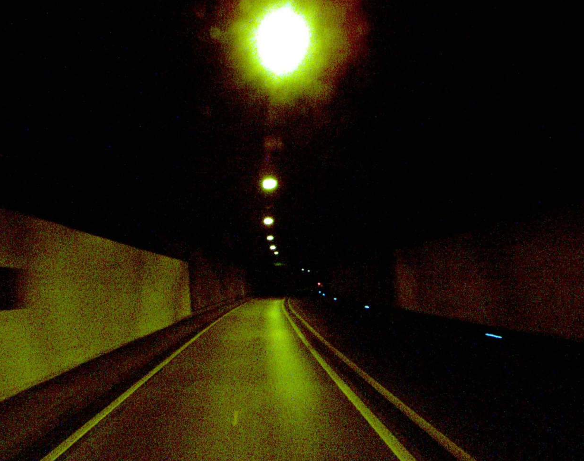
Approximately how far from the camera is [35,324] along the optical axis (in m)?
6.12

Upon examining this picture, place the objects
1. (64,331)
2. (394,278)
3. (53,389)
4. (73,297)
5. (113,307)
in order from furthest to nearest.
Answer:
(394,278) > (113,307) > (73,297) > (64,331) > (53,389)

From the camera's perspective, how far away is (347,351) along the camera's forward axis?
1011 centimetres

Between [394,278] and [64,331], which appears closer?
[64,331]

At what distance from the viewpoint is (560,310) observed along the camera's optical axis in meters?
9.25

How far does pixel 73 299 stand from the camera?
758 cm

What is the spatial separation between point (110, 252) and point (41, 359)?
3.97 m

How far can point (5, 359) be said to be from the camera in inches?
207

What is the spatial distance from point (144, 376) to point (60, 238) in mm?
2948

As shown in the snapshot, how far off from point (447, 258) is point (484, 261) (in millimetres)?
2389

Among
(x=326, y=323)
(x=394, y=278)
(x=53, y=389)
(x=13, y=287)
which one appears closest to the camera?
(x=13, y=287)

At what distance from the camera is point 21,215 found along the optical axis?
6.17 metres

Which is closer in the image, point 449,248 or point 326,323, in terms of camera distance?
point 449,248

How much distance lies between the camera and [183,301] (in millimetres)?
17975

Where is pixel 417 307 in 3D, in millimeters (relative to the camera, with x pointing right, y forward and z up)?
(4849, 17505, -3143)

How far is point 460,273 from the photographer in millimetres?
13719

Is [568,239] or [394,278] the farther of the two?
[394,278]

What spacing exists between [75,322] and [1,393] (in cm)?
250

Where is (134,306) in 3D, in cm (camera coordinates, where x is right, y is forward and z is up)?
(-438, 1132, -208)

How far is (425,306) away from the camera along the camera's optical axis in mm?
16588

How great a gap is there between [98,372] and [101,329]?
4.82 ft

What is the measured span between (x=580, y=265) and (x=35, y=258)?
31.9ft

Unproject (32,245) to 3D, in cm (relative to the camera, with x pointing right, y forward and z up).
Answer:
(-405, 634, -23)
